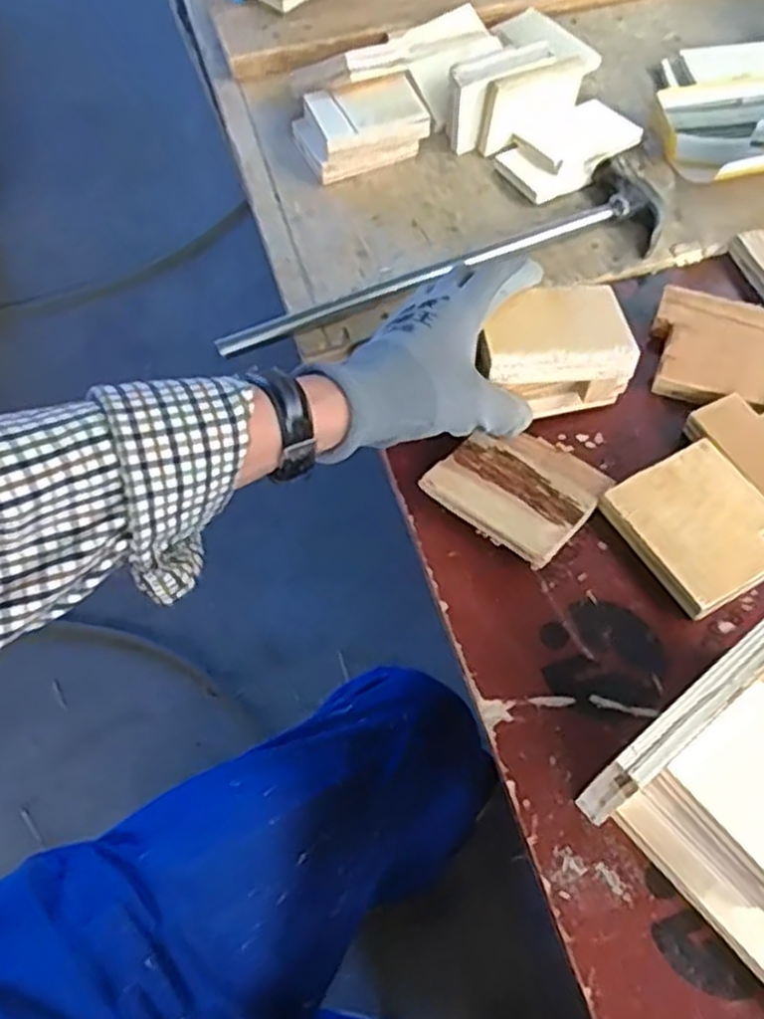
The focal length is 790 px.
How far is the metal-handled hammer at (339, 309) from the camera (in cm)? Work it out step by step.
Edge pixels: (218, 340), (662, 221)
Real span parallel to the image plane ≈ 35.0 cm
Span in the image = √((662 - 218)² + (340 - 221)²) = 460 px
Depth = focal length · real span / span in the image = 790 · 35.0 / 460 = 60.1 cm
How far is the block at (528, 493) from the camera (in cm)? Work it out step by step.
Edge pixels: (459, 446), (578, 531)
Real span parallel to the image plane ≈ 9.3 cm
Span in the image = √((578 - 459)² + (531 - 446)²) = 146 px
Depth = focal length · real span / span in the image = 790 · 9.3 / 146 = 50.3 cm
